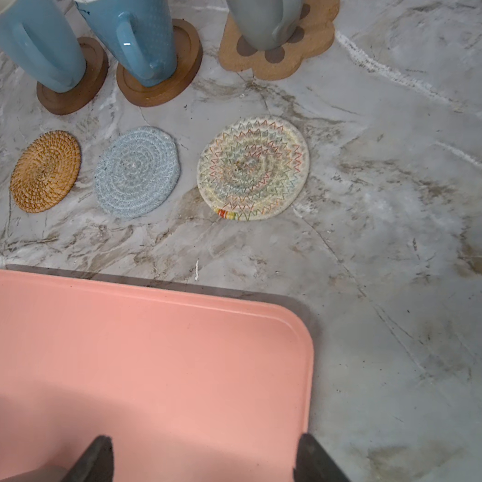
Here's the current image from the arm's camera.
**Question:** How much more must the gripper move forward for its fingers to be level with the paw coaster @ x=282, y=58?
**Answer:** Roughly 0.312 m ahead of the tips.

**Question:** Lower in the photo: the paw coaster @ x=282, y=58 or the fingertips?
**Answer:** In the photo, the fingertips appear lower than the paw coaster @ x=282, y=58.

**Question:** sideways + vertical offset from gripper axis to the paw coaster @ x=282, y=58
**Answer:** Move the gripper 0.084 m to the right and 0.129 m up.

